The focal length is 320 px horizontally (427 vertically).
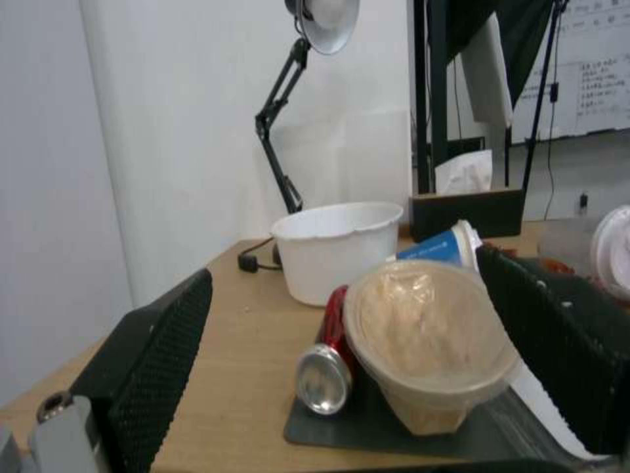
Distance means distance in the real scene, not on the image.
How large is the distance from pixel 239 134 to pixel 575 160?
2.776 m

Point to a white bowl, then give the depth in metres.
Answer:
[337, 250], 0.446 metres

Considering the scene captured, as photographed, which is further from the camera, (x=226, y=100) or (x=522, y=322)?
(x=226, y=100)

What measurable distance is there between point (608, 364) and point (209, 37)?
0.952 metres

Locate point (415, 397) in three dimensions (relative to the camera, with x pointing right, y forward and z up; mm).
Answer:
(63, 202, -73)

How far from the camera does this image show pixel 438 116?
880 millimetres

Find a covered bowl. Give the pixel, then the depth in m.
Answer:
(427, 334), 0.335 m

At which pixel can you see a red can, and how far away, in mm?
[325, 368], 271 mm

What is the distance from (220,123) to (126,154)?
319 mm

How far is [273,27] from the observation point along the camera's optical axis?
0.808m

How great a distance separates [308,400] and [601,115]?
2.843m

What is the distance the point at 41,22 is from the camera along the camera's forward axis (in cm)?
77.7

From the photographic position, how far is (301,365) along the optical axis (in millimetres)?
278

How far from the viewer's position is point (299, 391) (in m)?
0.281

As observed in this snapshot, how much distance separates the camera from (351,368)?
28.1cm

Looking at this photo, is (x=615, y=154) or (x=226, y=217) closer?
(x=226, y=217)

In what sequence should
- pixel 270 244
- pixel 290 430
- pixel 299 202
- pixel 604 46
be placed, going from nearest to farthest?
pixel 290 430 < pixel 299 202 < pixel 270 244 < pixel 604 46

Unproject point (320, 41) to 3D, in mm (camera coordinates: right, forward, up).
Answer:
(9, 533, 252)

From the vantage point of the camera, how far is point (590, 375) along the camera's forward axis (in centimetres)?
7.0

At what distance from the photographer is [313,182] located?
0.861 metres
